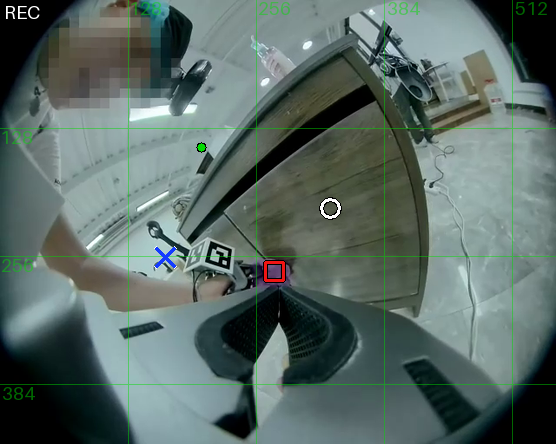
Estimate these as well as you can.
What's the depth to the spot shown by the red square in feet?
1.1 ft
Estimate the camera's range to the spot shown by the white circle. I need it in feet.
0.7 ft
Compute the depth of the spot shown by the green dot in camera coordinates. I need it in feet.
10.8 ft
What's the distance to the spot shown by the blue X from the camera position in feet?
11.8 ft
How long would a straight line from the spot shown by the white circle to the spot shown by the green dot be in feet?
14.7 ft
